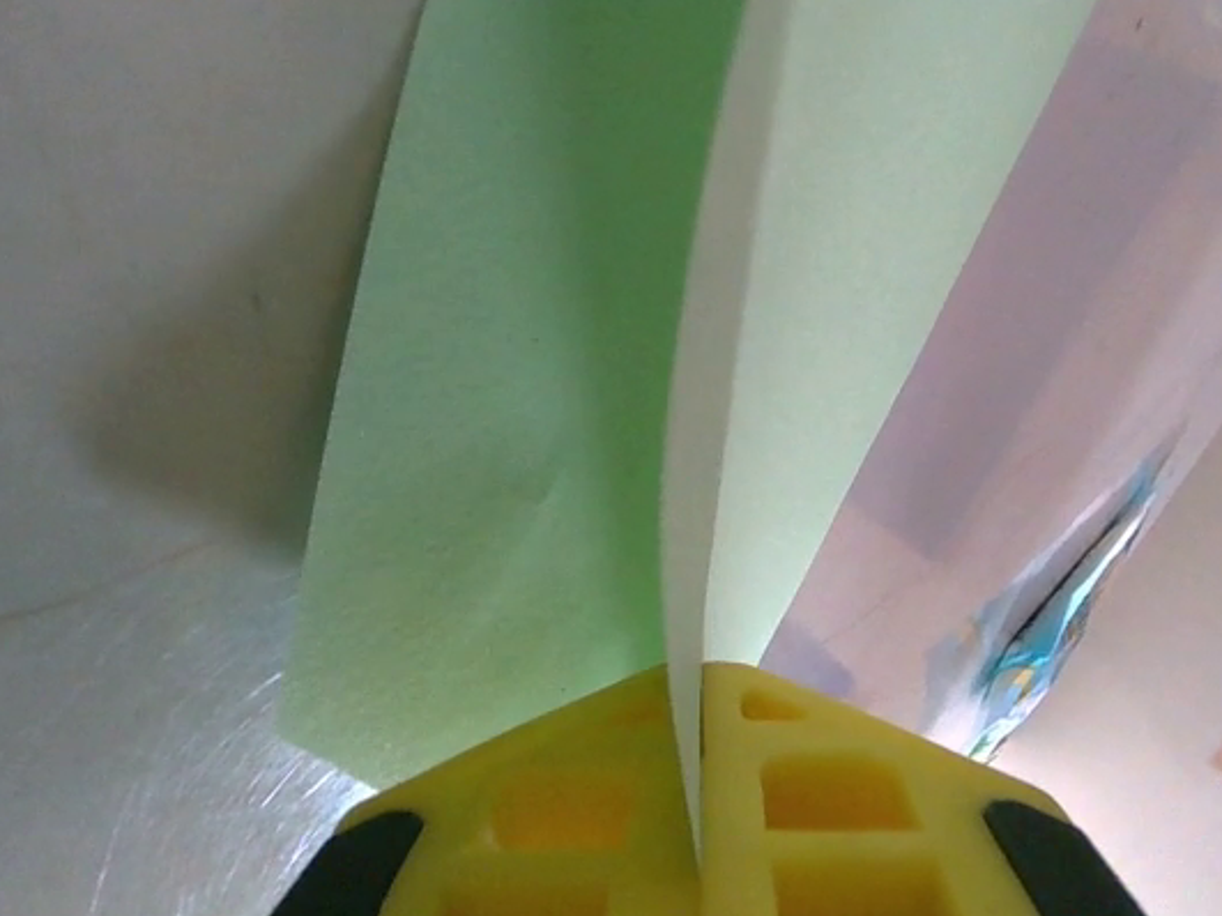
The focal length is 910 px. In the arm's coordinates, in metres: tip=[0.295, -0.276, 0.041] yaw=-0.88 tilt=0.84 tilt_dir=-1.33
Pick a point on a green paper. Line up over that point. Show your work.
Green paper: pixel (484, 569)
Going straight down, the gripper lands at: (574, 592)
Error right in the image ≈ -0.009 m
Error up in the image ≈ 0.014 m
Image right, in the arm's axes = (cos(yaw), sin(yaw)) = (cos(-0.88), sin(-0.88)) = (0.637, -0.771)
Image up, in the arm's axes = (-sin(yaw), cos(yaw)) = (0.771, 0.637)
Move = error right × image right + error up × image up = -0.009 × (0.637, -0.771) + 0.014 × (0.771, 0.637) = (0.005, 0.016) m
New position = tip + move = (0.295, -0.276) + (0.005, 0.016) = (0.300, -0.260) m
Length of the move = √(0.005² + 0.016²) = 0.017 m
Lined up before the move (within 0.02 m)? 0.017 < 0.02, so yes
